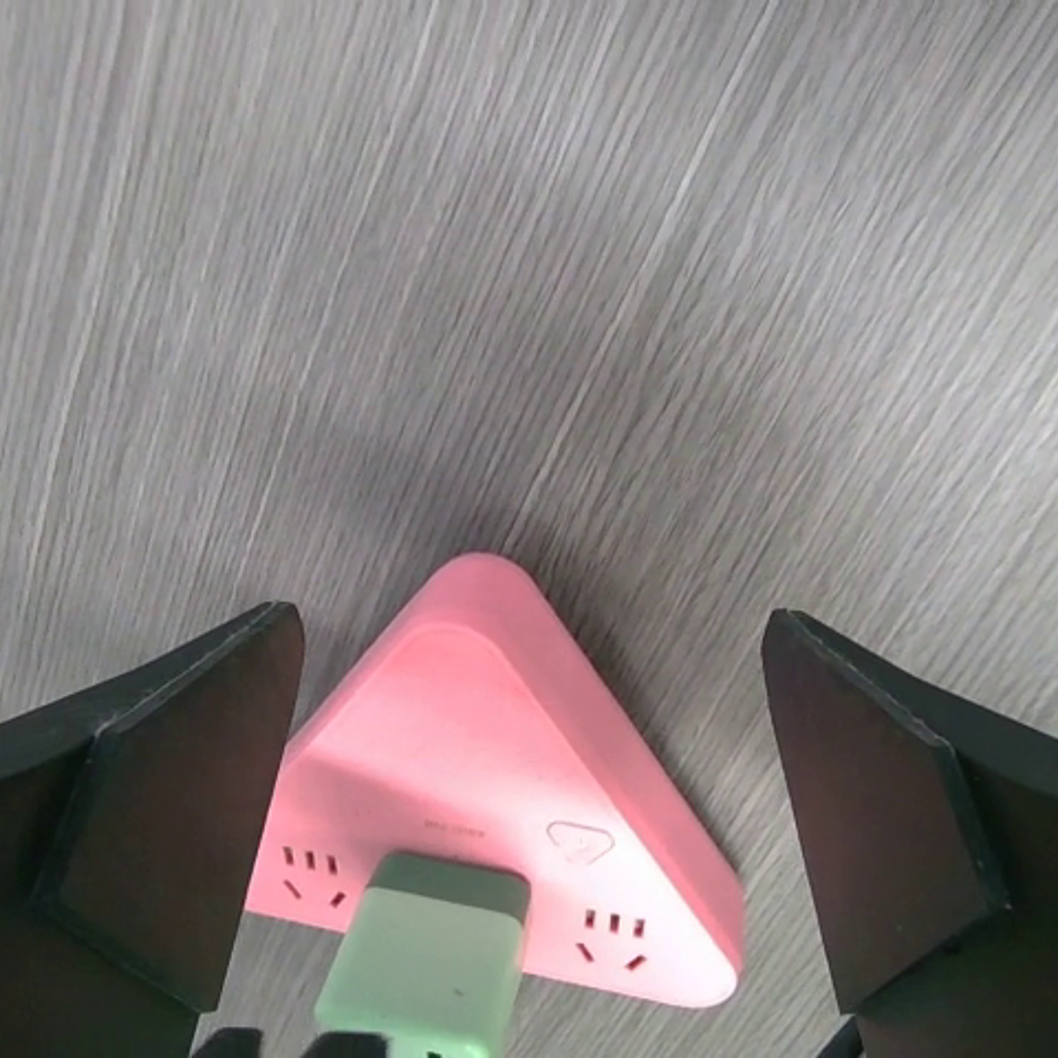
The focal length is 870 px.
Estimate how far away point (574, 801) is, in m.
0.202
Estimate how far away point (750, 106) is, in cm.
19.1
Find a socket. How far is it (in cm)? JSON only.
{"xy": [474, 743], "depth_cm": 20.0}
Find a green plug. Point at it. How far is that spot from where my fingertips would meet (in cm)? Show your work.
Where the fingertips would meet: at (527, 632), depth ≈ 14.9 cm
Green plug: at (424, 975), depth ≈ 19.4 cm
Forward = object depth − fingertip depth = 19.4 − 14.9 = 4.5 cm
Right of the fingertips ≈ -2.4 cm
Down from the fingertips ≈ 8.3 cm
Total distance = √(forward² + right² + down²) = √(4.5² + (-2.4)² + 8.3²) = 9.7 cm
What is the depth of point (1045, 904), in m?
0.068
